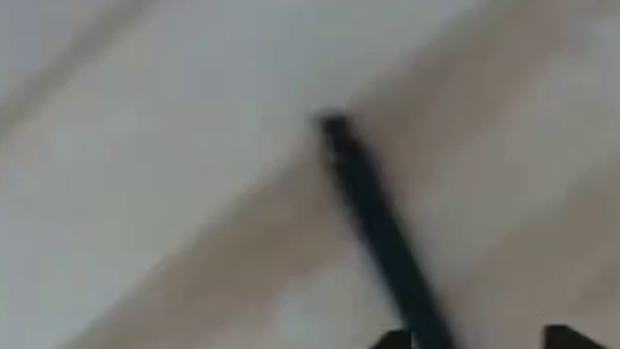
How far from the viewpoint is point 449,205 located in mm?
137

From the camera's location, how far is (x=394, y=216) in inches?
5.46

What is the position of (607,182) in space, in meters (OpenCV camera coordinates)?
(0.066, 0.001, 0.132)

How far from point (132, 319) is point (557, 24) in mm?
115

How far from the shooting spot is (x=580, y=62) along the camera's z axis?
13.0 centimetres

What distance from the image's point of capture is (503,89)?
0.435ft

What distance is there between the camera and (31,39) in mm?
143

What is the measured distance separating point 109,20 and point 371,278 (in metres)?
0.077

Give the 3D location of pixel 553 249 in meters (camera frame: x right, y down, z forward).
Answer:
(0.055, 0.017, 0.135)

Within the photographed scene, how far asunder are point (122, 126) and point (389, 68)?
5.8 cm

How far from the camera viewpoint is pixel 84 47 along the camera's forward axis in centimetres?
14.2

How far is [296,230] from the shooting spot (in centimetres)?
14.2

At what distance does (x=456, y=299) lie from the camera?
0.457 ft

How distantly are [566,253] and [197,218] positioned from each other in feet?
0.274

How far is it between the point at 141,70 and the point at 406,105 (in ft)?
0.183

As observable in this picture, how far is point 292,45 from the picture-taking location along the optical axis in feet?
0.448

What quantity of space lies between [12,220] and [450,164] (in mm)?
97

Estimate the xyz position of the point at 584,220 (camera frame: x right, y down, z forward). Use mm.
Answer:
(62, 10, 134)
